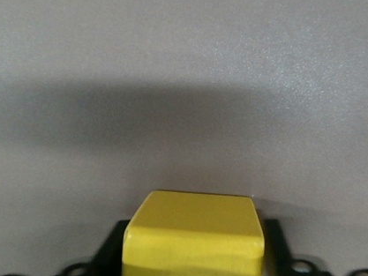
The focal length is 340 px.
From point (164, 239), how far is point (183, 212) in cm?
2.0

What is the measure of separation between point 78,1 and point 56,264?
123 millimetres

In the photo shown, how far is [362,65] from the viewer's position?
0.481 ft

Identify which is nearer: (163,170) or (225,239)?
(225,239)

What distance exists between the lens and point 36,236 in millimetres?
172

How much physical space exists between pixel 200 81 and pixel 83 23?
5.9 centimetres

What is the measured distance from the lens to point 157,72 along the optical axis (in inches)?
6.15

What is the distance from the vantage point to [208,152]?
0.159 m

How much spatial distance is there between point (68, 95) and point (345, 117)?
12.8 centimetres

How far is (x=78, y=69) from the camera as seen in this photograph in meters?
0.160

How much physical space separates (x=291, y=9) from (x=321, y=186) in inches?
3.28

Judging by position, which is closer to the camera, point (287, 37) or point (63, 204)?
point (287, 37)

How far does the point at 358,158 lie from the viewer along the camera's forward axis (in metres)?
0.153

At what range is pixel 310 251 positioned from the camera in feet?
0.527

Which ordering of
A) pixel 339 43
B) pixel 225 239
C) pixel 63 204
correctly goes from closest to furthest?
1. pixel 225 239
2. pixel 339 43
3. pixel 63 204

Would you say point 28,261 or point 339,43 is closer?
point 339,43

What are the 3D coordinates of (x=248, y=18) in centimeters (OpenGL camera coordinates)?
(2.9, 5.4, -14.9)

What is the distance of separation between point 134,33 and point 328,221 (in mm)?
125

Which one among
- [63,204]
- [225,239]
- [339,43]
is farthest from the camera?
[63,204]

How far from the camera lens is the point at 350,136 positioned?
0.497 ft

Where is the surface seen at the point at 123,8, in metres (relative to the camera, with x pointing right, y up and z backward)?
(-0.027, 0.059, -0.154)

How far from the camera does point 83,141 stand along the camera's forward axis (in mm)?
164

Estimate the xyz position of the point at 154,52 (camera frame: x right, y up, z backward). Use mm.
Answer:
(-13, 39, -155)
